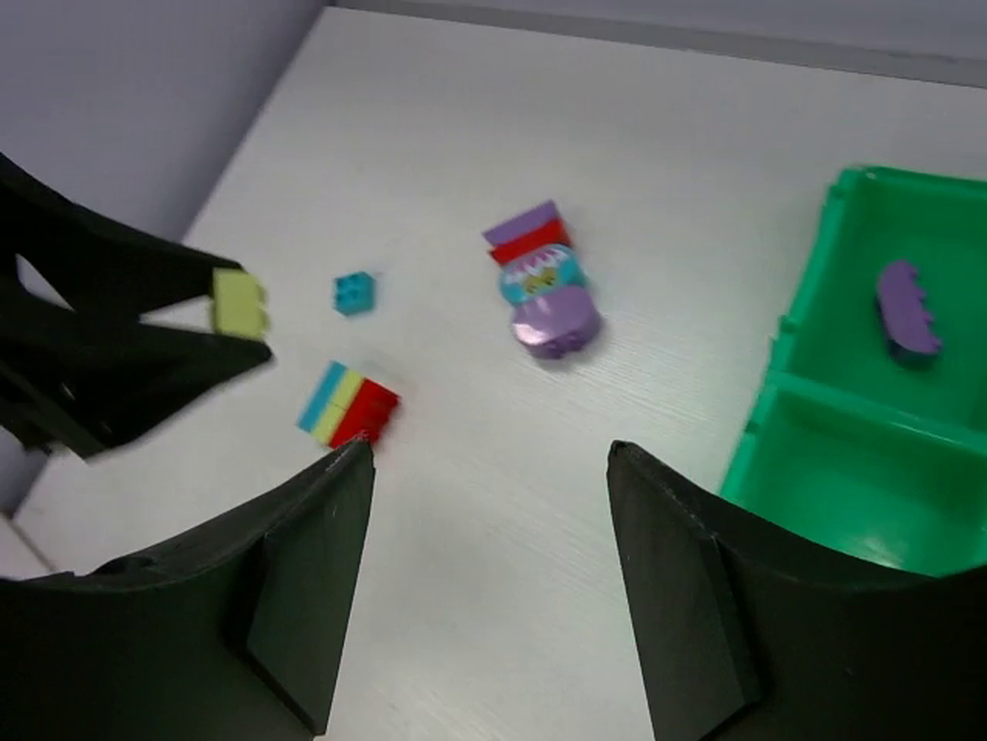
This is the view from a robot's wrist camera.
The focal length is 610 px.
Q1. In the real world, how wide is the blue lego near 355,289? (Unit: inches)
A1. 1.4 inches

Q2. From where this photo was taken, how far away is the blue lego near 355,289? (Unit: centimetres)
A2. 54.6 centimetres

